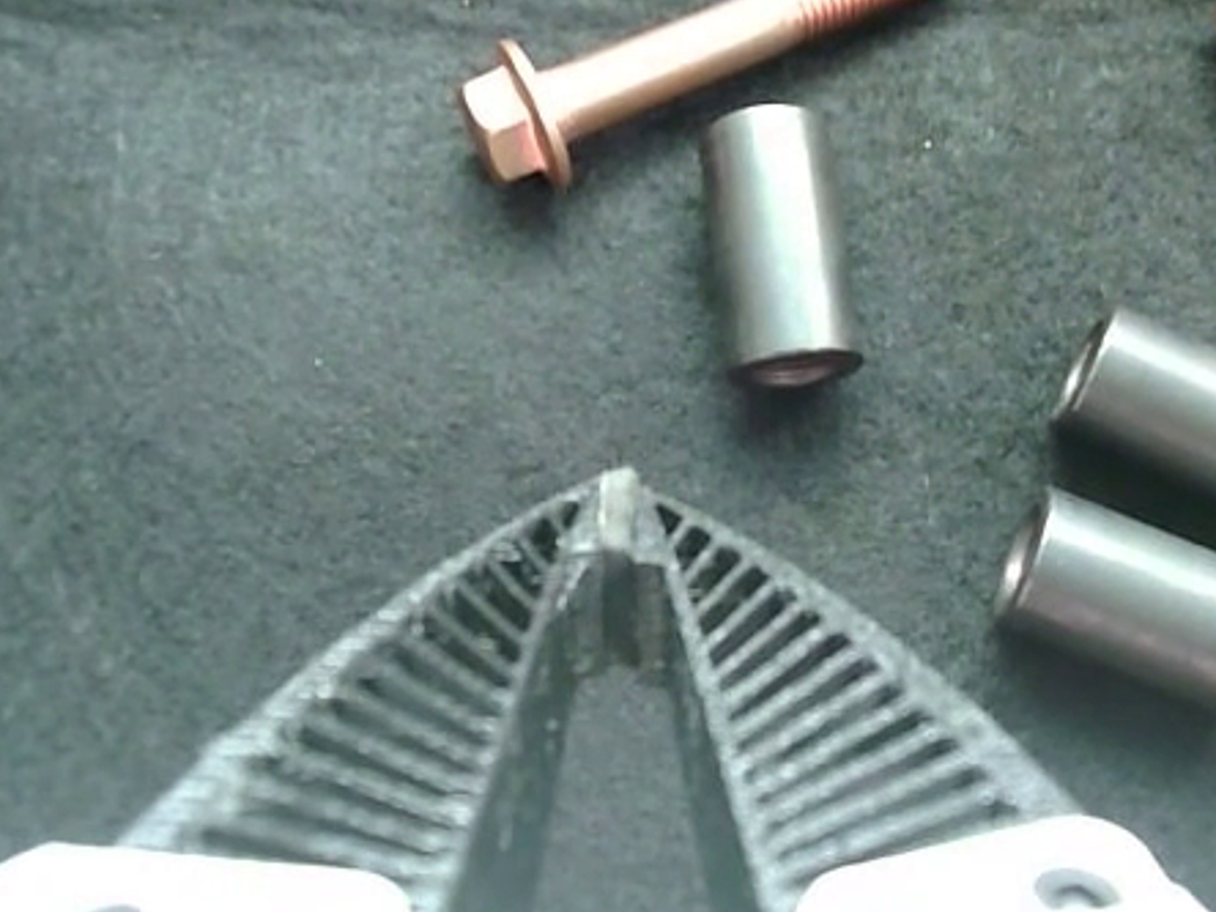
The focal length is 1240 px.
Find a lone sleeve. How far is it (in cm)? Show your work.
Position in the image: (784, 245)
Edge pixels: (749, 106), (798, 384)
Apparent span = √((798 - 749)² + (384 - 106)²) = 282 px
Real span ≈ 3.5 cm
Depth = focal length × real span / apparent span = 1240 × 3.5 / 282 = 15.4 cm
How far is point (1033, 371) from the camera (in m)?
0.160
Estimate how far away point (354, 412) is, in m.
0.148
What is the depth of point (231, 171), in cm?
15.4
